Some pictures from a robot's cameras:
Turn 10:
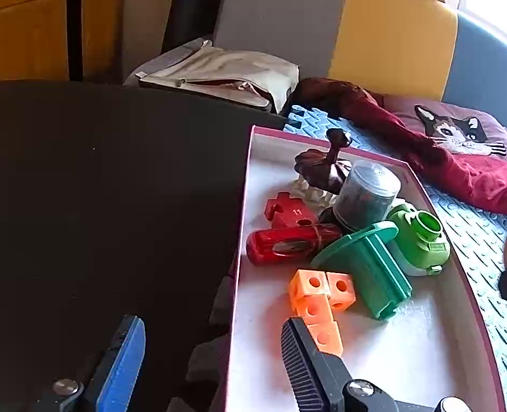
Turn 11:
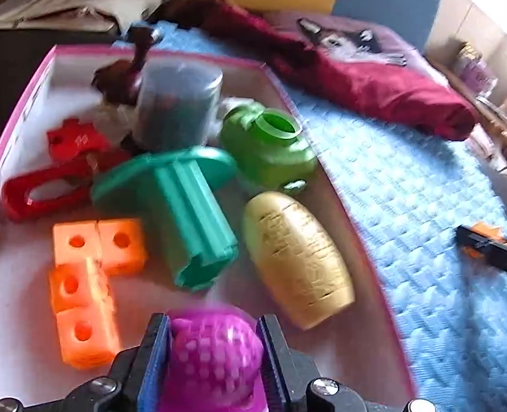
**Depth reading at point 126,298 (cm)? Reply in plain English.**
Relative to the camera, point 126,298 sits at a depth of 13.5 cm.

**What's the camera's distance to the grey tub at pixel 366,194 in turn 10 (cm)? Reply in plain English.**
The grey tub at pixel 366,194 in turn 10 sits 23.2 cm from the camera.

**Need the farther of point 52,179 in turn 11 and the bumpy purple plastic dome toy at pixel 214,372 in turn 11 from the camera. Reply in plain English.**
Of the pair point 52,179 in turn 11 and the bumpy purple plastic dome toy at pixel 214,372 in turn 11, the one farther out is point 52,179 in turn 11.

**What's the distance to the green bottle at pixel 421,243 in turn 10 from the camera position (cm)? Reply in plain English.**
From where the picture was taken, the green bottle at pixel 421,243 in turn 10 is about 23.7 cm away.

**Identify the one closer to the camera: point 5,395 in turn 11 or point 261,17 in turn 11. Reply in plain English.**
For point 5,395 in turn 11 versus point 261,17 in turn 11, closer to the camera is point 5,395 in turn 11.

